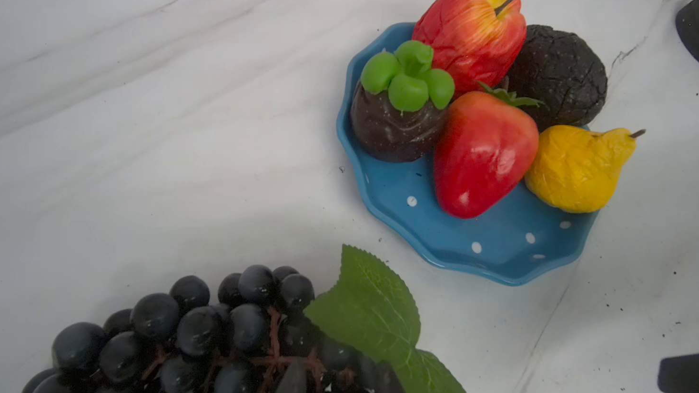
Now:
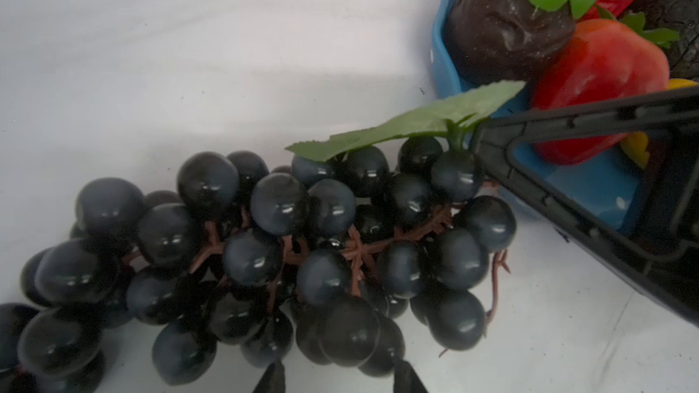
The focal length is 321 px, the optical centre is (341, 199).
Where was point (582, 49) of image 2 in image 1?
[459, 125]
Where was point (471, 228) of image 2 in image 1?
moved
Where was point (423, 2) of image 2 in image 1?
[340, 85]
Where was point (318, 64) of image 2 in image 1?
[248, 166]
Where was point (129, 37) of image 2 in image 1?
[91, 181]
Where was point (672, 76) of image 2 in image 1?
[558, 122]
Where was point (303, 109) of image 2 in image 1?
[237, 210]
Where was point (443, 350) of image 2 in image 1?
out of view
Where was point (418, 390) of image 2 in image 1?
on the gripper
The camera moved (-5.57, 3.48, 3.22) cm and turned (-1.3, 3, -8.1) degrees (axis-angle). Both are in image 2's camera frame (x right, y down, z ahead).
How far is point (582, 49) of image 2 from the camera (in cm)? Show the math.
In image 1: (459, 125)
Lens distortion: small, but non-square pixels can throw off triangulation
Depth by eye ≈ 15.6 cm
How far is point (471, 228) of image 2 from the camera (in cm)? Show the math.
In image 1: it moved, so can't triangulate
Depth by eye ≈ 10.3 cm
